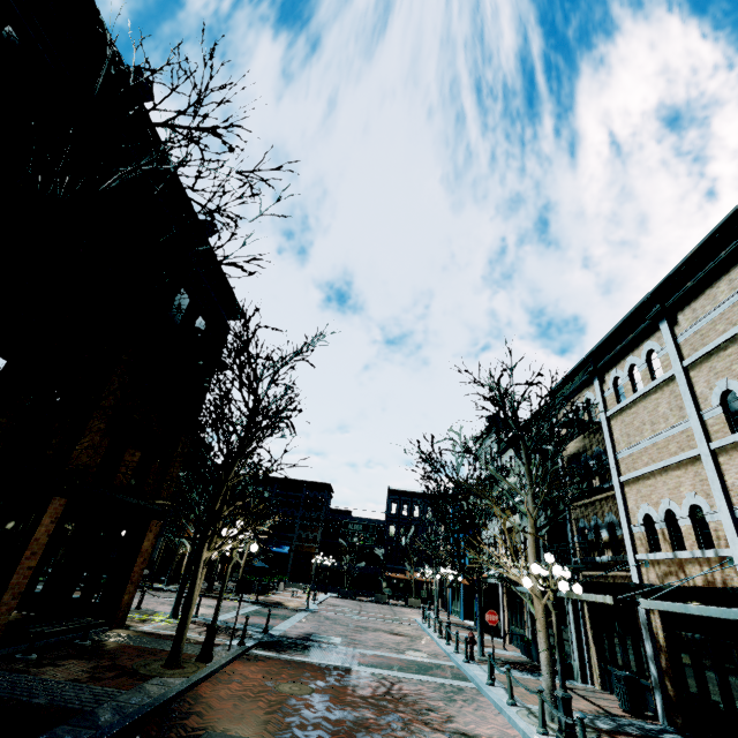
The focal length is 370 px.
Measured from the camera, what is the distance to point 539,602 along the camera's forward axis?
10.1 metres

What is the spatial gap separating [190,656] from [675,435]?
1573 centimetres

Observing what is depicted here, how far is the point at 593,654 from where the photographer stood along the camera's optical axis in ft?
45.6

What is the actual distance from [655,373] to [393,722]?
12640 millimetres

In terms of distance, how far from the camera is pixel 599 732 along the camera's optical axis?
29.0 feet

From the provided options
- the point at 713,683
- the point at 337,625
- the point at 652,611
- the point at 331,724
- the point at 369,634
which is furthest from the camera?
the point at 337,625

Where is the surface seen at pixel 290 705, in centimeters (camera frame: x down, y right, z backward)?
(771, -181, -847)

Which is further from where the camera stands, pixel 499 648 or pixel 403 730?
pixel 499 648

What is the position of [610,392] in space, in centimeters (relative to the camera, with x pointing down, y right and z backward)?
(93, 947, -1446)

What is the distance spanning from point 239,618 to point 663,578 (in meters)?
18.4

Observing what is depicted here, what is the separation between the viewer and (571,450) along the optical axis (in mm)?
17016

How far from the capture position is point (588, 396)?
16.0m

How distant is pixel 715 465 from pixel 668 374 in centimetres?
307

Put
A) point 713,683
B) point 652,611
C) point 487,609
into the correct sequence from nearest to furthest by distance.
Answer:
1. point 713,683
2. point 652,611
3. point 487,609

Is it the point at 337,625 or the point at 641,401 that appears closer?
the point at 641,401

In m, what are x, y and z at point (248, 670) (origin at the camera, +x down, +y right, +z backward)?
(8.66, -3.46, -10.59)

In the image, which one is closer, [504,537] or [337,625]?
[337,625]

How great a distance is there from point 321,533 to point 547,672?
4277 centimetres

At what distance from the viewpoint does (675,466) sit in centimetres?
1095

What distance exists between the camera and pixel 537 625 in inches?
401

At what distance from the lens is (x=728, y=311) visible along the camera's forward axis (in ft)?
31.9

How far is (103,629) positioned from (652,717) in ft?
56.3

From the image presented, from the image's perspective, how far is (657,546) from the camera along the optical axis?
454 inches
